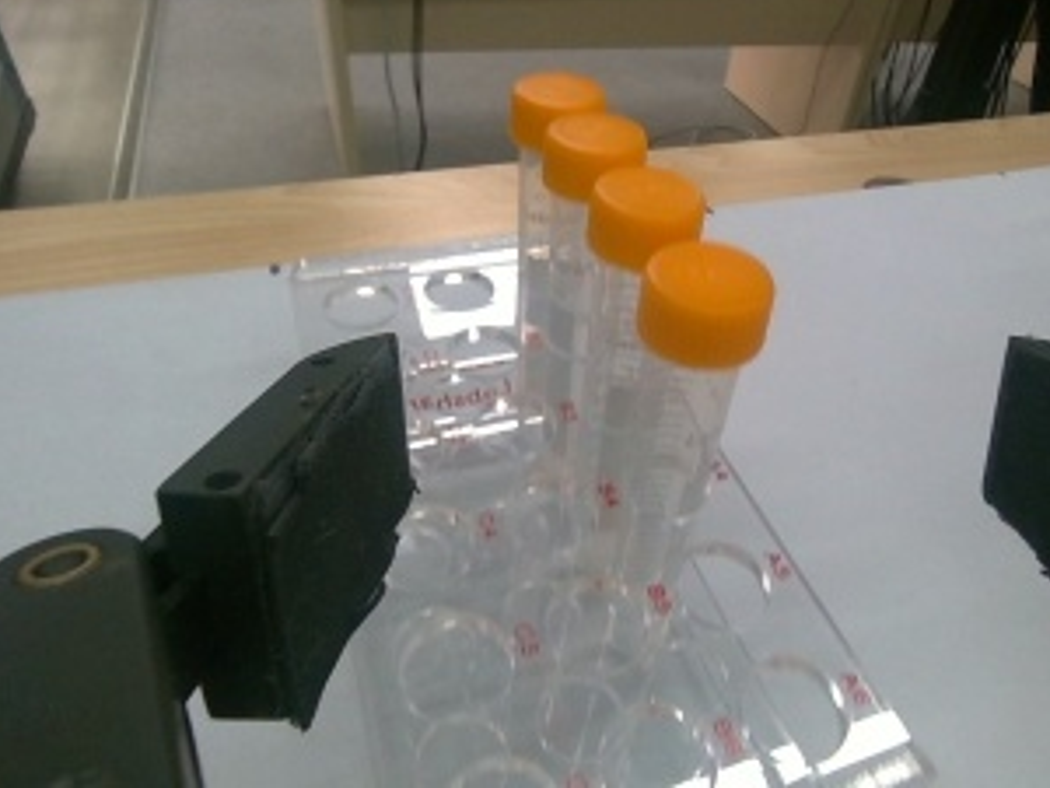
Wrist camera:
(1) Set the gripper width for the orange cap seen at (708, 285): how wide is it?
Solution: 1.9 centimetres
